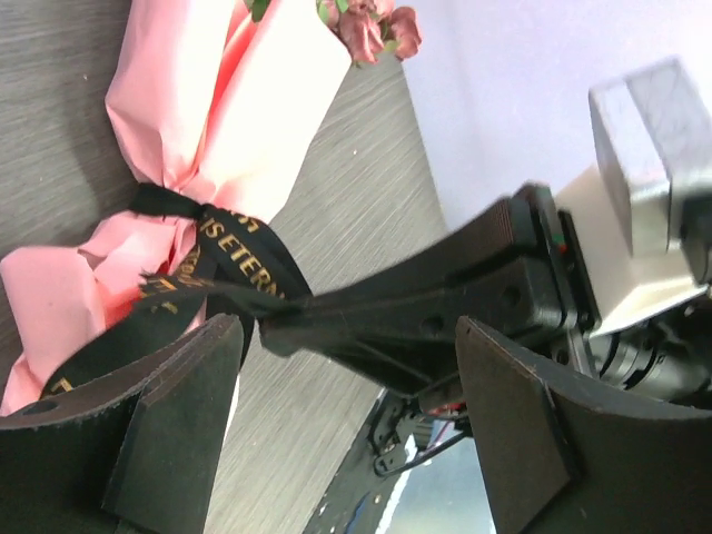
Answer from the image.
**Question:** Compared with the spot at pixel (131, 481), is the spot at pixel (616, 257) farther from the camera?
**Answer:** yes

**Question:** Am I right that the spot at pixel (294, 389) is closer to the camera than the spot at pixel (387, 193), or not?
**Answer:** yes

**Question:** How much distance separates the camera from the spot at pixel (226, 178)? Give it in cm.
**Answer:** about 25.8 cm

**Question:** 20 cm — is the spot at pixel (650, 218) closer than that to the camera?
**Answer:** yes

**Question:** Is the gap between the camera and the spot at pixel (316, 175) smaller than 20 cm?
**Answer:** no

